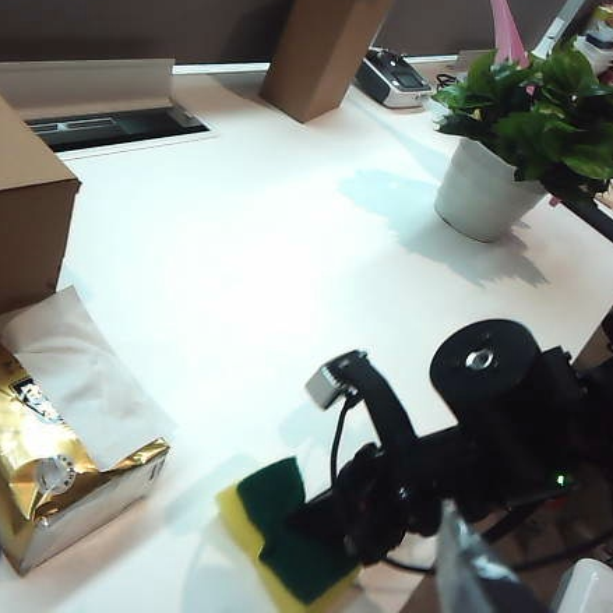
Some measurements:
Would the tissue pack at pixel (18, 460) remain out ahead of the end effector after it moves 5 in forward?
yes
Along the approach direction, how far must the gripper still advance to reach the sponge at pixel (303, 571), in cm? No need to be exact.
22 cm
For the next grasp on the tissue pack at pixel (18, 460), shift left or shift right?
left
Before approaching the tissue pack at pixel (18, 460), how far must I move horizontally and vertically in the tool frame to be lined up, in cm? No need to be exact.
14 cm to the left, 19 cm down
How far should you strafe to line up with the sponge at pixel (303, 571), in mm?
25 mm to the right
